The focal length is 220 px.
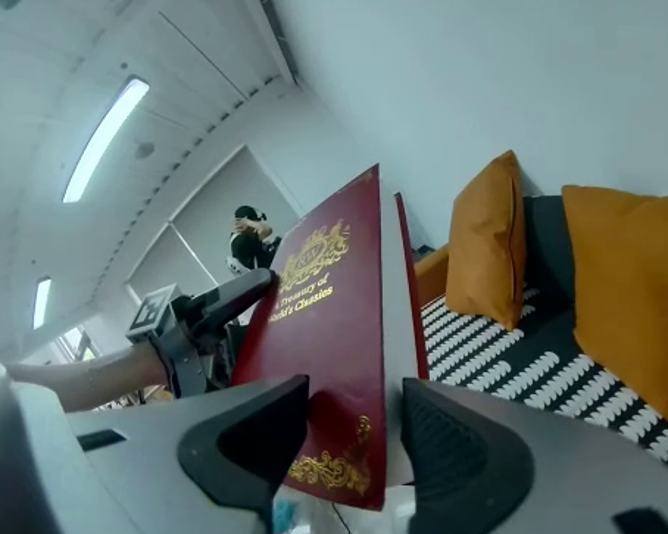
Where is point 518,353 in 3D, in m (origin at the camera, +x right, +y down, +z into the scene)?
(0.474, 0.227, 0.443)

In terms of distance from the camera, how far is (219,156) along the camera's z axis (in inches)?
101.64

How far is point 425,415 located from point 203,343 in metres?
0.253

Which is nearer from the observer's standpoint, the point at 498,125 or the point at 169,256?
the point at 498,125

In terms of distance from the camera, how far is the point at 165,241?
3.014m

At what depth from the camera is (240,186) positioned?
9.062 feet

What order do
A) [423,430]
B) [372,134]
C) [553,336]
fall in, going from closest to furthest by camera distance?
[423,430]
[553,336]
[372,134]

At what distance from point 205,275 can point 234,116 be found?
2195mm

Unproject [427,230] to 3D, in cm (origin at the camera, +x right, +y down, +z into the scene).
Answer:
(86.0, -34.7, 194.4)

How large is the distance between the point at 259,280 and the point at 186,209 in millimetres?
3459

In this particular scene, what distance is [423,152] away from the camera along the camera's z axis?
106.6 centimetres

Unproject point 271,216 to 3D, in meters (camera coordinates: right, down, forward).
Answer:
(-0.799, -0.634, 2.798)

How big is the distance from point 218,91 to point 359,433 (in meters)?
2.954

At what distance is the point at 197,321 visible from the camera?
235 mm

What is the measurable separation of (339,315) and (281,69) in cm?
289.4

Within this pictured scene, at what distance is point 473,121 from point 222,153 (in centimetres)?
289.3

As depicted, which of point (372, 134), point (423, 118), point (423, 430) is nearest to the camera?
point (423, 430)

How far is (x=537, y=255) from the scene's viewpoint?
507mm

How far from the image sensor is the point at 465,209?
0.666 m

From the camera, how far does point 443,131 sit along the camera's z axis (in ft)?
2.535

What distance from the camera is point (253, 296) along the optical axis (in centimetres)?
23.3

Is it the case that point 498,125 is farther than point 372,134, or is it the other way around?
point 372,134

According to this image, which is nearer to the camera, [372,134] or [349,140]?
[372,134]
